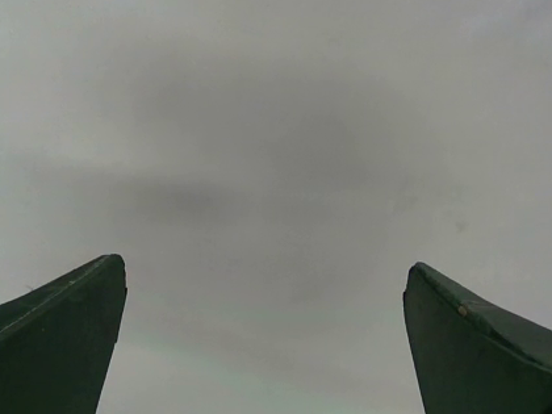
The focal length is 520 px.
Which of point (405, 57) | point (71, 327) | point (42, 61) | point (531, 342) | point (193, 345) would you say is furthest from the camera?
point (193, 345)

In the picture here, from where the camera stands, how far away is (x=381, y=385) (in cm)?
27.3

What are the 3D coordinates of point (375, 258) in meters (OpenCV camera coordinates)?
(0.049, 0.025, 0.253)

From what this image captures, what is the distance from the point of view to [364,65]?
227 millimetres

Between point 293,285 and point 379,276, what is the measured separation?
4.3cm

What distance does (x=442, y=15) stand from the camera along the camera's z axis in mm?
226

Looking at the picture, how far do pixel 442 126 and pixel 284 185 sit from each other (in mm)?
78

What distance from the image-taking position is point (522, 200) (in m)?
0.256

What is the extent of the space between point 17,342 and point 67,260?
0.149 m

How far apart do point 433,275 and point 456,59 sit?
0.141 metres

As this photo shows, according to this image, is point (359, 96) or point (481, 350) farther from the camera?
point (359, 96)

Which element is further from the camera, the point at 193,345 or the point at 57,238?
the point at 193,345

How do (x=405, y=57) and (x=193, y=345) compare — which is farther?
(x=193, y=345)

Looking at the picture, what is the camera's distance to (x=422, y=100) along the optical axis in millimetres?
235

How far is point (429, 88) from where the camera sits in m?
0.234

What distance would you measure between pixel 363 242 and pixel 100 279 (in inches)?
5.79

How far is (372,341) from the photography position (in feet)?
0.869

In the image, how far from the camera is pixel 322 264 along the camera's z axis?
0.250 metres

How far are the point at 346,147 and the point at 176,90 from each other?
7.9 cm

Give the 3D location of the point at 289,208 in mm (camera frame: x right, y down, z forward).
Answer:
(6, 1, 240)

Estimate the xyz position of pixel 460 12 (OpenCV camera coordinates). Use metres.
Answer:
(0.082, -0.086, 0.227)

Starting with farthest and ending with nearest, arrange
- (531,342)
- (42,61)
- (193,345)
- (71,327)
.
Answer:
1. (193,345)
2. (42,61)
3. (71,327)
4. (531,342)

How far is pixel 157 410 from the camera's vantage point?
258mm
